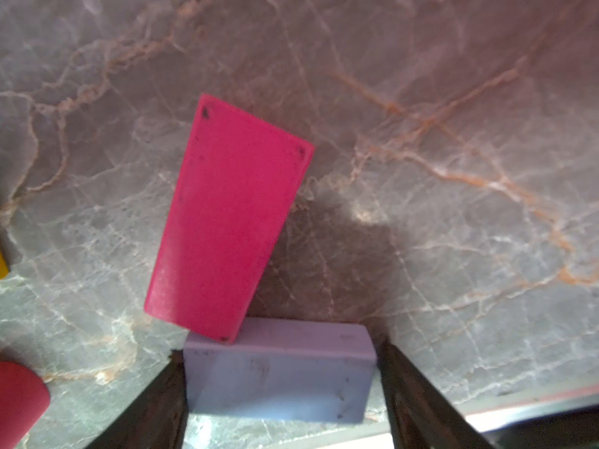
The distance from the camera to the spot at 555,194 is 3.2 inches.
The range from the camera to the pale blue block located at 276,378 is 3.2 inches.
Measured from the camera, the spot at 397,269 is 3.4 inches away.
In camera coordinates, the spot at 254,431 has a depth of 4.4 inches.
The spot at 466,342 appears at a camera distance of 3.9 inches.
Measured from the camera, the spot at 568,390 is 4.7 inches away.
The distance separating the pale blue block located at 276,378 and the spot at 555,194 is roughly 4.0 inches.
By my estimate, the spot at 31,432 is 4.1 inches from the camera.
